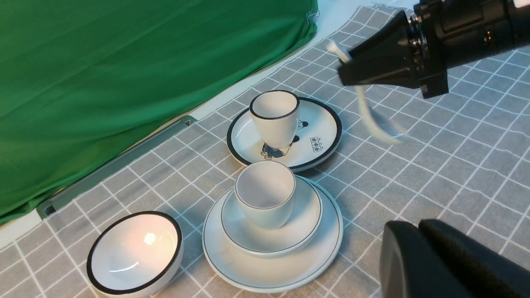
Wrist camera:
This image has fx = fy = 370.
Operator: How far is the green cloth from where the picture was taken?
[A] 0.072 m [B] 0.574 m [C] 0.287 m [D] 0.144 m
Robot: [B]
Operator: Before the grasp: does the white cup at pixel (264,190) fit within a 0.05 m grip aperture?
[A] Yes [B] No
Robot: [B]
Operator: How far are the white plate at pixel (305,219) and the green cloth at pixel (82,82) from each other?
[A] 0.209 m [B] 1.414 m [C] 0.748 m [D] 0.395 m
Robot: [D]
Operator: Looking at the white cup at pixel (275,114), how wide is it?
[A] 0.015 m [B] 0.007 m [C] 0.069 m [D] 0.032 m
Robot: [C]
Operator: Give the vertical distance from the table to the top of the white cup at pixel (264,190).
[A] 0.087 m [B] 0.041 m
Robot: [A]
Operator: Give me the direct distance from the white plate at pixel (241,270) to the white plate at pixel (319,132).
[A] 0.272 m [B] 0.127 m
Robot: [A]
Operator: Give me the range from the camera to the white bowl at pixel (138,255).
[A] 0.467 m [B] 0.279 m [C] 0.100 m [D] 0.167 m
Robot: [A]
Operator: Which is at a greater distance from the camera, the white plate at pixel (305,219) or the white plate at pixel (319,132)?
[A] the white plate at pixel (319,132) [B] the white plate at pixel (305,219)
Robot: [A]
